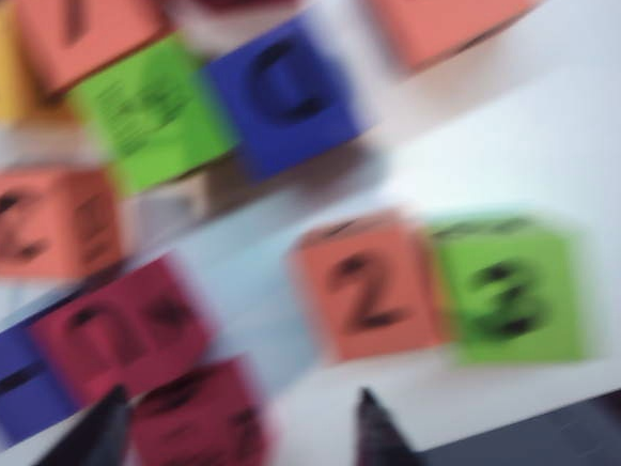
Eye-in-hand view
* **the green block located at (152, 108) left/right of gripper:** left
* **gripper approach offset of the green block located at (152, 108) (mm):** 123
